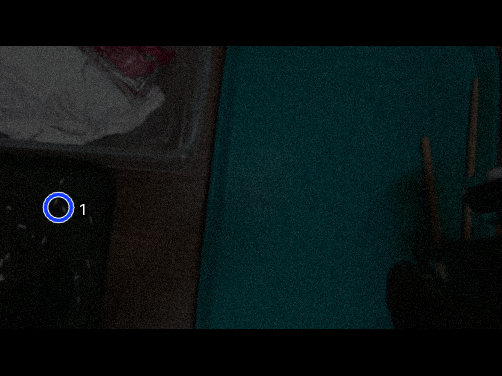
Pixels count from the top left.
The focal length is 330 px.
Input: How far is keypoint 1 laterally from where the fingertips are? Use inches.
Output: Left 6.2 inches.
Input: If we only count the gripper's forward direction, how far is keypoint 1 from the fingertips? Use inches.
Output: 6.9 inches.
